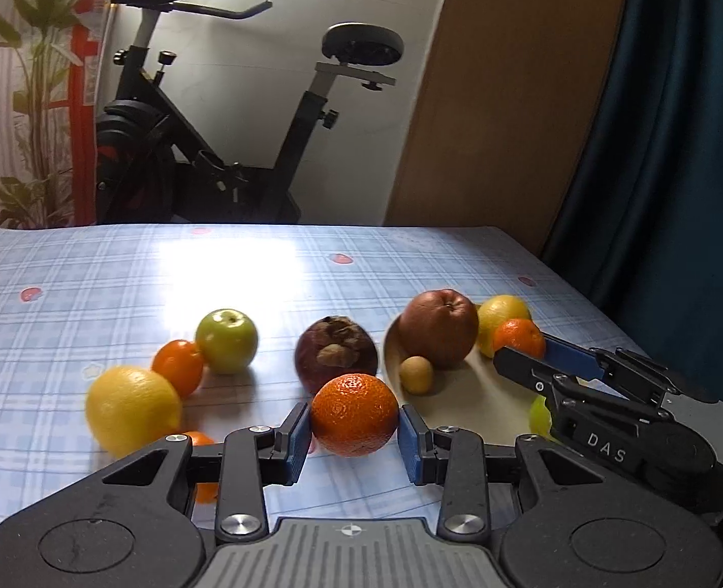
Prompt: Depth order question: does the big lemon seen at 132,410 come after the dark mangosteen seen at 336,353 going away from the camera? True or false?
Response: false

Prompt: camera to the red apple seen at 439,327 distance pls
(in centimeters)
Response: 28.3 cm

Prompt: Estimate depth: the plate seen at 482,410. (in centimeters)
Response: 28.1 cm

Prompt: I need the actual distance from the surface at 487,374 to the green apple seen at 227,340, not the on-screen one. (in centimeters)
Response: 21.8 cm

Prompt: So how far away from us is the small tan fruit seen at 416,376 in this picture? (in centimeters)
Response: 26.9 cm

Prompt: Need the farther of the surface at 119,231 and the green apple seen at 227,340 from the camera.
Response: the surface at 119,231

